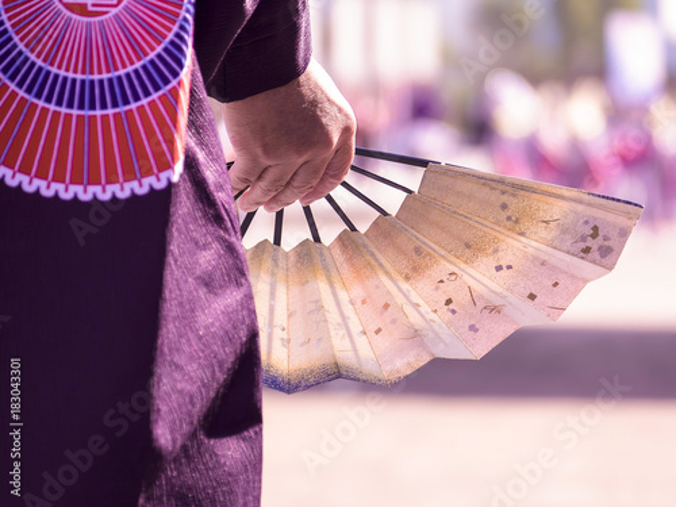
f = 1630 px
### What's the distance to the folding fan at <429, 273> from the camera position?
The camera is 46.9 inches from the folding fan at <429, 273>.

